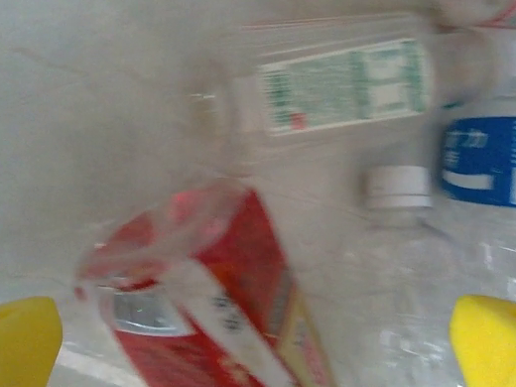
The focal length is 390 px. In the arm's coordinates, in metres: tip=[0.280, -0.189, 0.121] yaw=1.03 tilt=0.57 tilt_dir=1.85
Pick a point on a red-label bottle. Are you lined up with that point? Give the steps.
Red-label bottle: at (226, 318)
Where the gripper would land: (219, 283)
Gap right in the picture ≈ 0.002 m
Gap up in the picture ≈ -0.011 m
Picture right, in the arm's axes = (cos(yaw), sin(yaw)) = (cos(1.03), sin(1.03)) = (0.515, 0.857)
Picture up, in the arm's axes = (-sin(yaw), cos(yaw)) = (-0.857, 0.515)
Move = gap right * picture right + gap up * picture up = 0.002 * (0.515, 0.857) + (-0.011) * (-0.857, 0.515) = (0.010, -0.004) m
Target = tip + move = (0.280, -0.189) + (0.010, -0.004) = (0.290, -0.193) m
Length of the move = sqrt(0.010^2 + (-0.004)^2) = 0.011 m
Lined up (within 0.02 m)? 0.011 < 0.02, so yes
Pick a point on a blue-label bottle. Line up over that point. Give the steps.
Blue-label bottle: at (509, 161)
Where the gripper would land: (219, 283)
Gap right in the picture ≈ 0.160 m
Gap up in the picture ≈ 0.033 m
Picture right, in the arm's axes = (cos(yaw), sin(yaw)) = (cos(1.03), sin(1.03)) = (0.515, 0.857)
Picture up, in the arm's axes = (-sin(yaw), cos(yaw)) = (-0.857, 0.515)
Move = gap right * picture right + gap up * picture up = 0.160 * (0.515, 0.857) + 0.033 * (-0.857, 0.515) = (0.054, 0.154) m
Target = tip + move = (0.280, -0.189) + (0.054, 0.154) = (0.334, -0.035) m
Length of the move = sqrt(0.054^2 + 0.154^2) = 0.163 m
Lined up before moving (within 0.02 m)? 0.163 >= 0.02, so no
